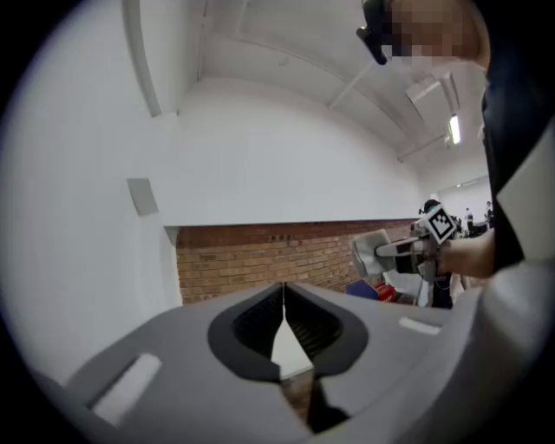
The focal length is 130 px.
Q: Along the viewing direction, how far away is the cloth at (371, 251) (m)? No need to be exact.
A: 0.27 m
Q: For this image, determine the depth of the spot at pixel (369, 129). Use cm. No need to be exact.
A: 184 cm
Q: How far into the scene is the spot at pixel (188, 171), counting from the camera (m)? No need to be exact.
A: 0.74 m
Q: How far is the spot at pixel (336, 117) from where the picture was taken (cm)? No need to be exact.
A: 146 cm
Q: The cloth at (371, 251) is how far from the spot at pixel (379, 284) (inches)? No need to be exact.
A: 71 in
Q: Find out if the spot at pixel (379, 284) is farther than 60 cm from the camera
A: yep
